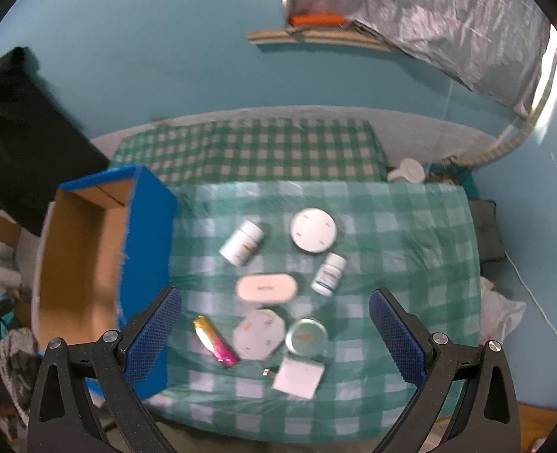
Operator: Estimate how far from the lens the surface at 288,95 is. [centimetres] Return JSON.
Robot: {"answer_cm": 71.5}
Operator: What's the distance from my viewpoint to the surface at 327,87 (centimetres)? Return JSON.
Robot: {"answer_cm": 66.4}
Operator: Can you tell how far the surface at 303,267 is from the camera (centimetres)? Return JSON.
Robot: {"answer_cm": 30.0}
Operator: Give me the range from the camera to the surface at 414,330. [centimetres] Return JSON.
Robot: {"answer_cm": 7.0}
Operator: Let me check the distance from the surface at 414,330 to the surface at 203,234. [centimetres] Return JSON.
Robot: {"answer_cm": 30.7}
